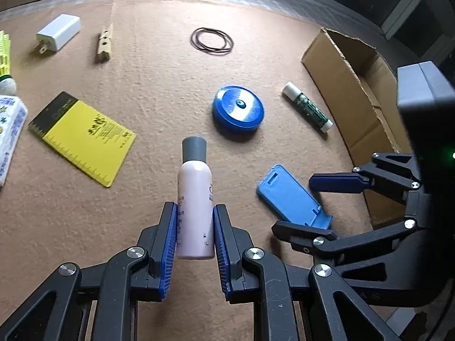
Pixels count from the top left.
Input: Set the gripper width for the pink bottle at [195, 204]: how wide is it?
Output: 1.9 centimetres
Input: What depth would a depth sensor at the camera report for the pink bottle at [195, 204]?
(a) 24.3 centimetres
(b) 52.5 centimetres
(c) 11.2 centimetres
Output: c
